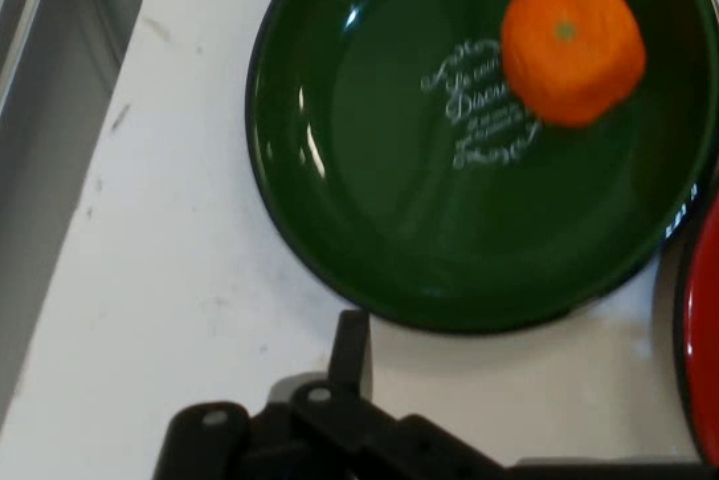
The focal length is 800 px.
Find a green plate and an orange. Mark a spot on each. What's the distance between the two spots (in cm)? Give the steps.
Green plate: at (454, 214), depth ~ 39.0 cm
Orange: at (572, 45), depth ~ 34.0 cm
Difference in the image plane ~ 8.6 cm
Depth difference = 39.0 - 34.0 = 5.0 cm
Total distance = sqrt(difference in the image plane**2 + depth difference**2) = sqrt(8.6**2 + 5.0**2) = 9.9 cm
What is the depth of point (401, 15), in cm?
41.6
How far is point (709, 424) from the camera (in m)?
0.32
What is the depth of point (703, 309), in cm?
32.8
